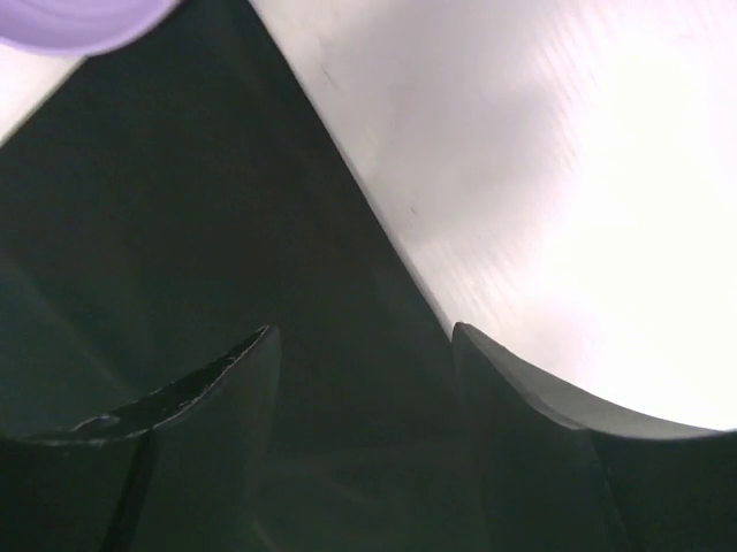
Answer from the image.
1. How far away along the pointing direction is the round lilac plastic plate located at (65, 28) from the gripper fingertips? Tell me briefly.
5.6 inches from the fingertips.
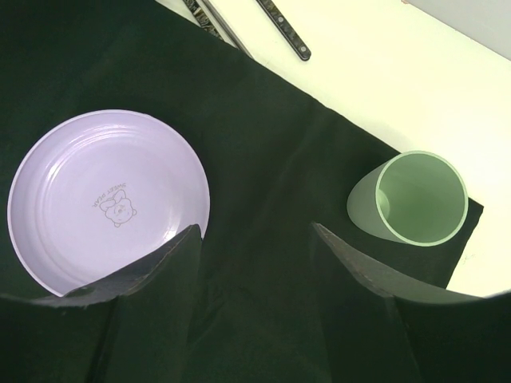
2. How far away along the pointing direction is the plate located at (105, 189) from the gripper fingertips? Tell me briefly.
5.3 inches from the fingertips.
